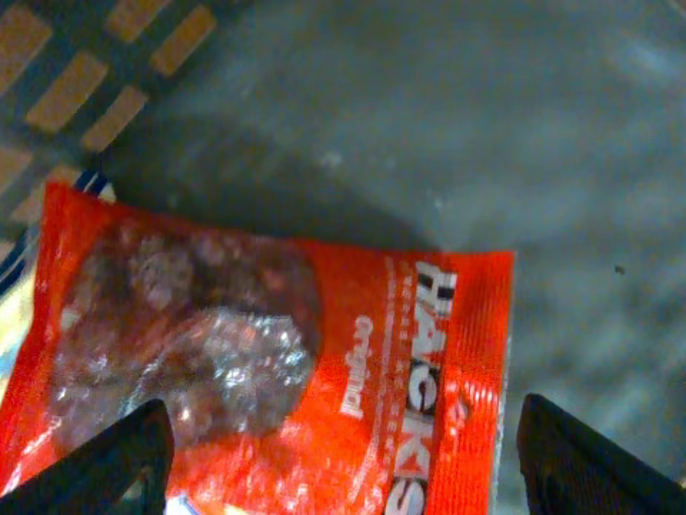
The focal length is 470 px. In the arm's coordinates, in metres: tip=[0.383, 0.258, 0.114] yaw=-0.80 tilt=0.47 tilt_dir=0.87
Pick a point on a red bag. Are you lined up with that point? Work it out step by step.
Red bag: pixel (316, 349)
Spot straight below the gripper: (353, 370)
Error right in the image: about -0.011 m
Error up in the image: about 0.006 m
Image right, in the arm's axes = (cos(yaw), sin(yaw)) = (cos(-0.80), sin(-0.80)) = (0.697, -0.717)
Image up, in the arm's axes = (-sin(yaw), cos(yaw)) = (0.717, 0.697)
Move = error right * image right + error up * image up = -0.011 * (0.697, -0.717) + 0.006 * (0.717, 0.697) = (-0.003, 0.012) m
New position = tip + move = (0.383, 0.258) + (-0.003, 0.012) = (0.380, 0.270) m
Length of the move = sqrt((-0.003)^2 + 0.012^2) = 0.012 m
Lined up (within 0.02 m)? 0.012 < 0.02, so yes
